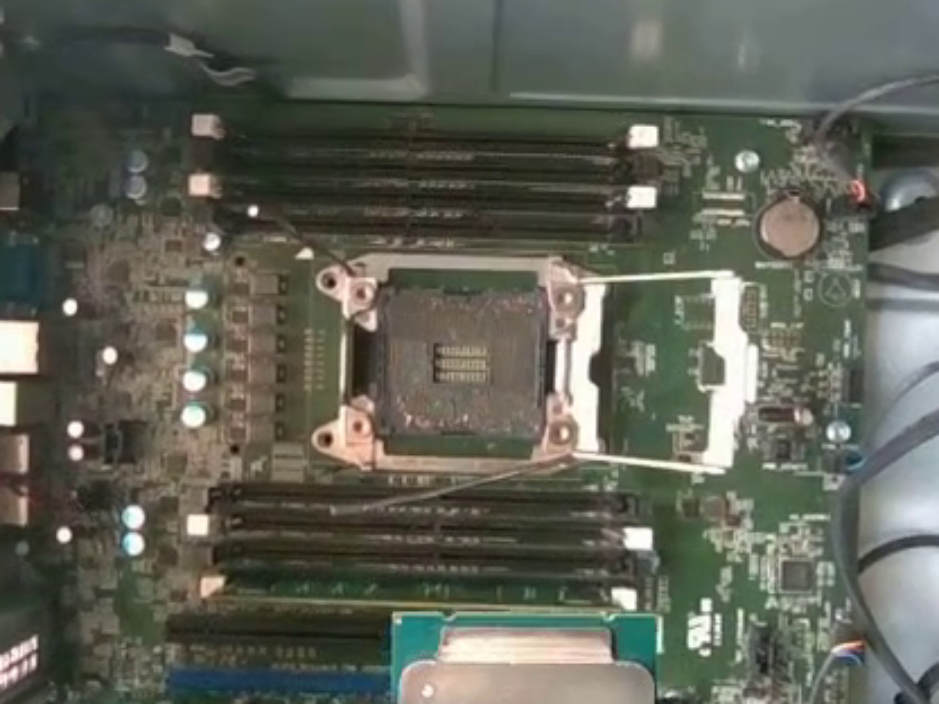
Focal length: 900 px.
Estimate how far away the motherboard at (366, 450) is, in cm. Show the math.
Actual span ≈ 28.7 cm
Endpoints: (48, 456), (852, 443)
Span in pixels = sqrt((852 - 48)^2 + (456 - 443)^2) = 804 px
Distance = focal length * actual span / span in pixels = 900 * 28.7 / 804 = 32.1 cm
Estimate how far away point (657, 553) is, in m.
0.320
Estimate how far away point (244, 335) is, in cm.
31.8
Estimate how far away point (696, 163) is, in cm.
31.8
